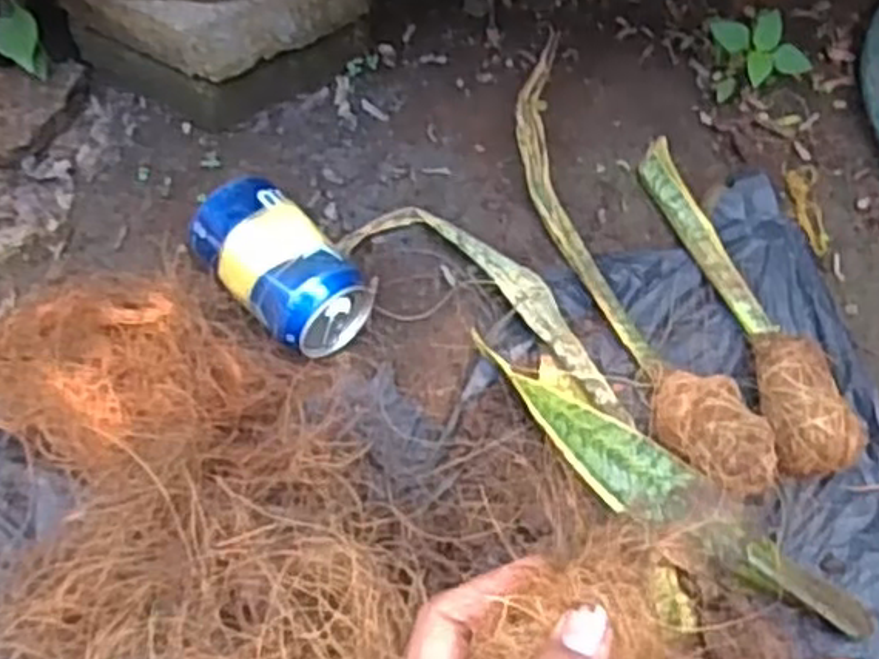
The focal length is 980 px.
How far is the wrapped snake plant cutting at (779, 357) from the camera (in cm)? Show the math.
Endpoints: (664, 137), (829, 473)
Physical span ~ 23.5 cm
Apparent span = sqrt((829 - 664)**2 + (473 - 137)**2) = 374 px
Distance from the camera = focal length * physical span / apparent span = 980 * 23.5 / 374 = 61.6 cm
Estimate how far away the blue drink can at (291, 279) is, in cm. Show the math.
Endpoints: (210, 193), (351, 342)
Physical span ~ 12.8 cm
Apparent span = sqrt((351 - 210)**2 + (342 - 193)**2) = 205 px
Distance from the camera = focal length * physical span / apparent span = 980 * 12.8 / 205 = 61.2 cm
